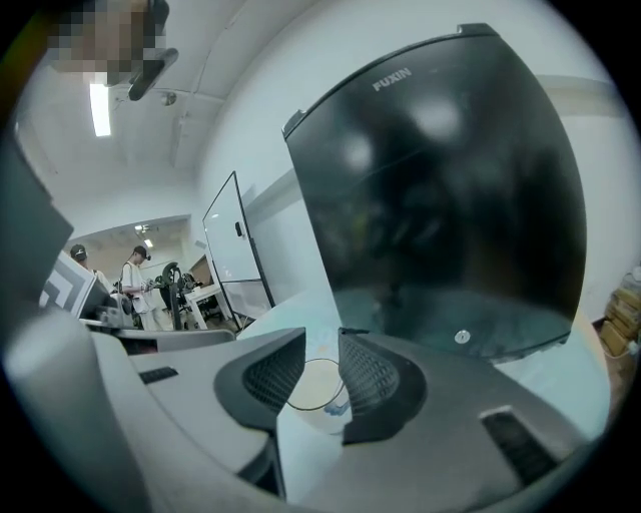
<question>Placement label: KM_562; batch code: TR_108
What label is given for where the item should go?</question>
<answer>The placement label is KM_562.</answer>
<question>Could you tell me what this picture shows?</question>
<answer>A gripper's two dark-padded jaws reach over a pale table towards a round object, with a glossy black FUXIN appliance close by and people in the room behind.</answer>
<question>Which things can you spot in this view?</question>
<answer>I can see a black FUXIN-branded appliance, a whiteboard, gripper jaws, a round object between them, a ceiling light and people in the background.</answer>
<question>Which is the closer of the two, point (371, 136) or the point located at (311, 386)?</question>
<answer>Point (371, 136).</answer>
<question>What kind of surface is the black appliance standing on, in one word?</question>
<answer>Table</answer>
